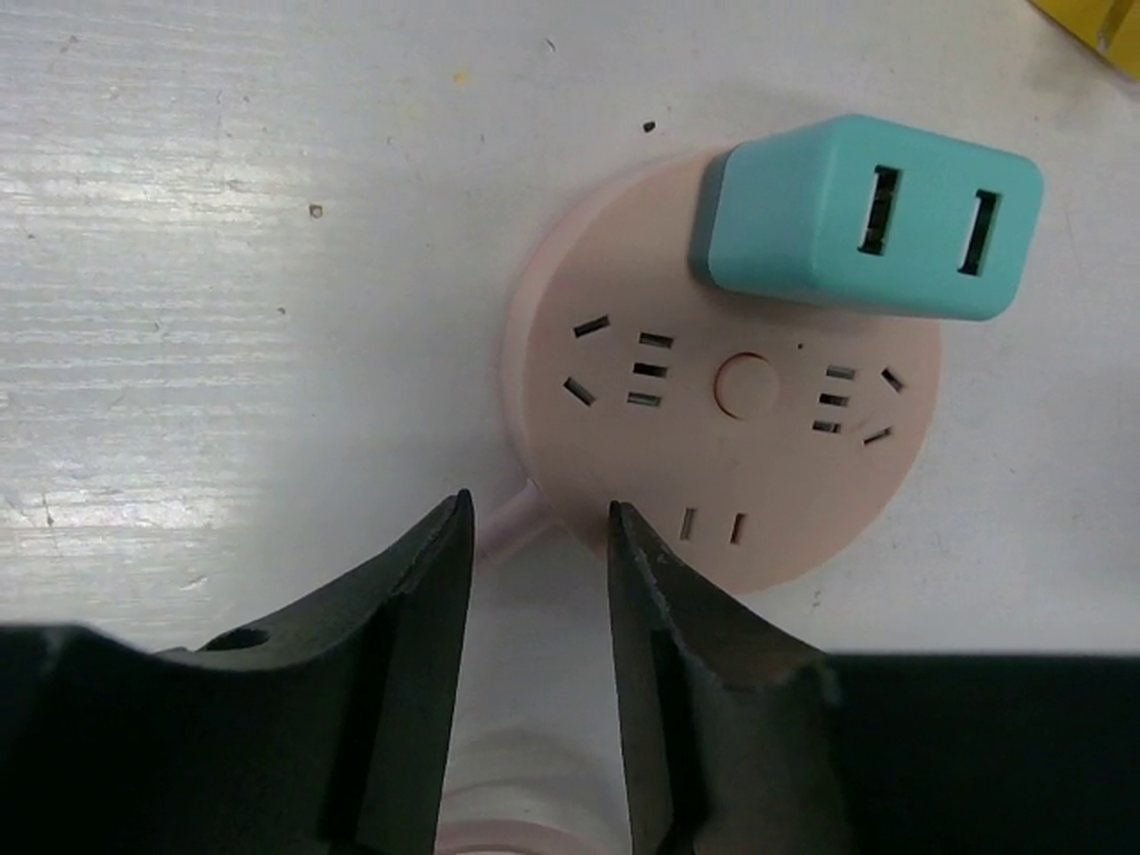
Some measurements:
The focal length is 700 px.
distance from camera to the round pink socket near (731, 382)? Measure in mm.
150
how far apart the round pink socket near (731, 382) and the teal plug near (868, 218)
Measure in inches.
2
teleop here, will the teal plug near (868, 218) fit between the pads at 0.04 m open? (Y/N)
Y
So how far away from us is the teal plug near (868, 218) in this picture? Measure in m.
0.10
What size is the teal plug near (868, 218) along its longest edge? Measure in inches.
2
